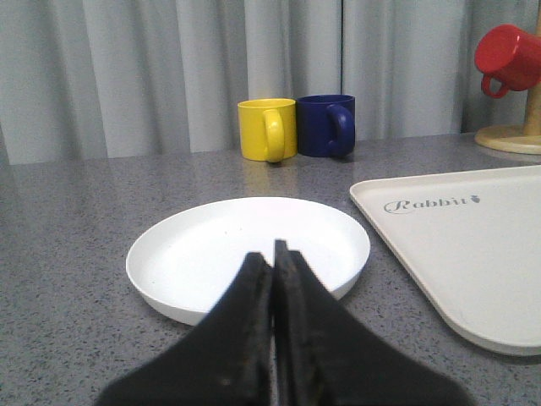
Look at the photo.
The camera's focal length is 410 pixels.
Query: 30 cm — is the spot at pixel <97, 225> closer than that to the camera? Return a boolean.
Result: False
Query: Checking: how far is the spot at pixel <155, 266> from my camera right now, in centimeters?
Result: 33 cm.
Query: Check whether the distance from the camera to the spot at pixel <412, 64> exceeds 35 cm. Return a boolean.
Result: True
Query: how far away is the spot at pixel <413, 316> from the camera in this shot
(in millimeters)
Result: 257 mm.
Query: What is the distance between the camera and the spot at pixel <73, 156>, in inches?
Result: 28 in.
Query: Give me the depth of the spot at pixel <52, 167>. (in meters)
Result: 0.65 m.
